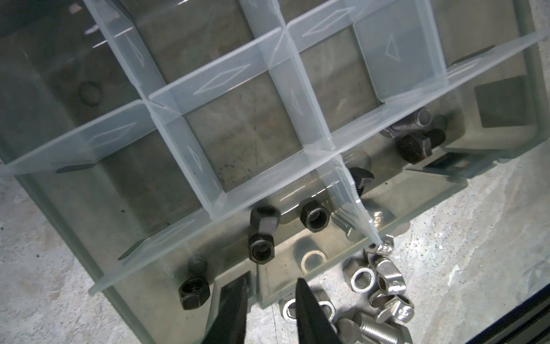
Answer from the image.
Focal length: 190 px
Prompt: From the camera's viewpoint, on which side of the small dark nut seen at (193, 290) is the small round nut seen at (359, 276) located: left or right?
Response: right

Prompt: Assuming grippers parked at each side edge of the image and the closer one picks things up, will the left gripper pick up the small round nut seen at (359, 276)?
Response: no

